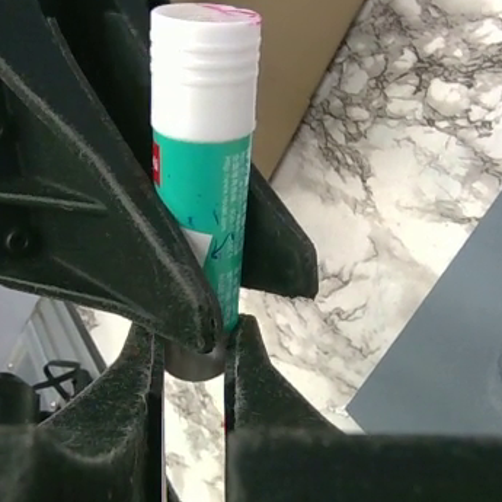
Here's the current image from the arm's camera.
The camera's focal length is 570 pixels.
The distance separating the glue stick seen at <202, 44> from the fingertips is 78 millimetres.
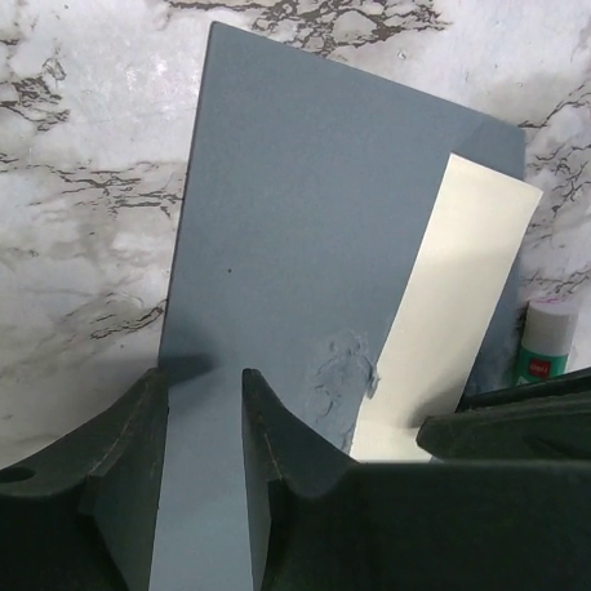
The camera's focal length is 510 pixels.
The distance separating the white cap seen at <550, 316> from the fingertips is 167 millimetres.
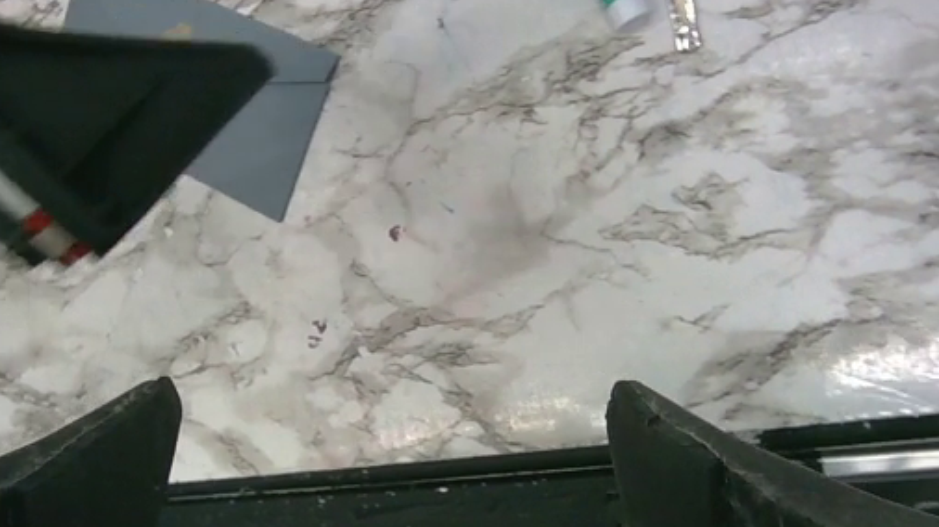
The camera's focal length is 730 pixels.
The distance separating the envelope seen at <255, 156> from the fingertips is 352 millimetres.
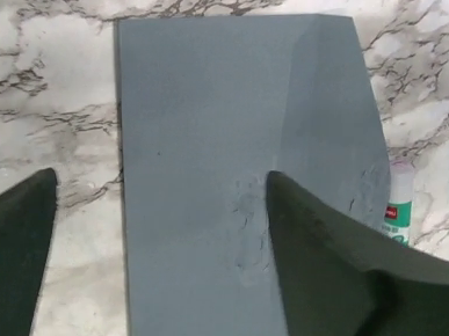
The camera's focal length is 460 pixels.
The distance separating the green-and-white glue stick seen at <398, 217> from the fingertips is 203 millimetres.
